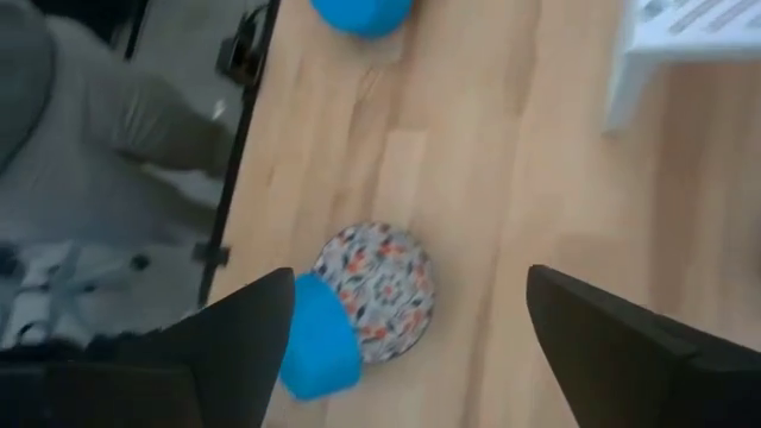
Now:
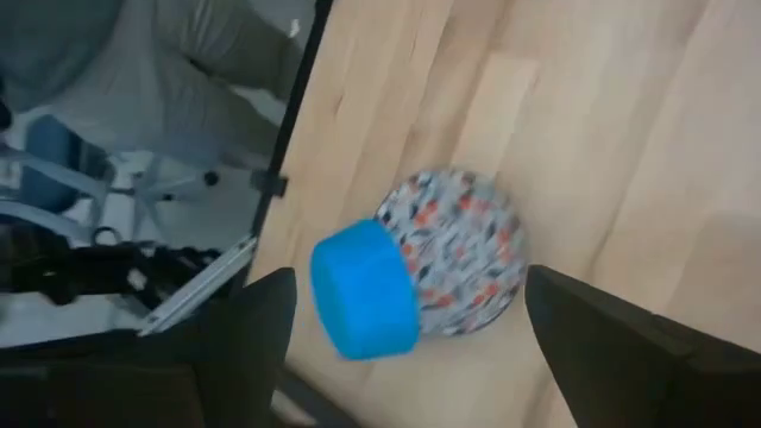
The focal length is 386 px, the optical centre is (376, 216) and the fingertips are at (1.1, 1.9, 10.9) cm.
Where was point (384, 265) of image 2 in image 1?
[327, 311]
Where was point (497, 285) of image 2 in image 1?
[420, 311]
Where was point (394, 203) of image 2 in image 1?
[328, 256]
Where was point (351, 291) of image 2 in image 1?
[300, 337]
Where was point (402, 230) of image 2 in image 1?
[338, 278]
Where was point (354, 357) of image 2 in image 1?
[310, 396]
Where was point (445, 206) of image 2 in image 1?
[371, 253]
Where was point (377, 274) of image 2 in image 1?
[321, 319]
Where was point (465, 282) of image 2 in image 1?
[395, 314]
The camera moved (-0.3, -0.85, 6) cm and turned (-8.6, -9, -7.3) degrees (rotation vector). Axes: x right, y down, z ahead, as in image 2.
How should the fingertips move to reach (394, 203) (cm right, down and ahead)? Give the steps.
Same point in image 1: (328, 256)
Lens distortion: small
Corrected for the turn = (328, 256) rotated by (8.6, 9, 7.3) degrees = (388, 195)
Shift in y = 195 - 203 = -8 px, too small to triangulate
Depth by eye ≈ 30.2 cm
Right of the camera = (x - centre x) · depth / focal length = (394 - 376) · 30.2 / 386 = 1.4 cm
Down from the camera = (y - centre y) · depth / focal length = (203 - 216) · 30.2 / 386 = -1.0 cm
From the fingertips = (right, down, depth) - fingertips = (1.4, -1.0, 30.2) - (1.1, 1.9, 10.9) = (0.3, -2.9, 19.3) cm
Would closing now pinch that exact spot? no
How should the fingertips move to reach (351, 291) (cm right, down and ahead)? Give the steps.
Same point in image 1: (300, 337)
Lens distortion: small
Corrected for the turn = (300, 337) rotated by (8.6, 9, 7.3) degrees = (353, 268)
Shift in y = 268 - 291 = -23 px
Pixels from centre = 268 - 216 = 52 px
Depth = (focal length · move down - pixels from centre · move ahead) / shift = (386 · (-0.85) - 52 · 6) / (-23) = (-328.1 - 312) / (-23) = -640.1 / (-23) = 27.8 cm
Right of the camera = (x - centre x) · depth / focal length = (351 - 376) · 27.8 / 386 = -1.8 cm
Down from the camera = (y - centre y) · depth / focal length = (291 - 216) · 27.8 / 386 = 5.4 cm
From the fingertips = (right, down, depth) - fingertips = (-1.8, 5.4, 27.8) - (1.1, 1.9, 10.9) = (-2.9, 3.5, 16.9) cm
Would closing now pinch that exact spot? no
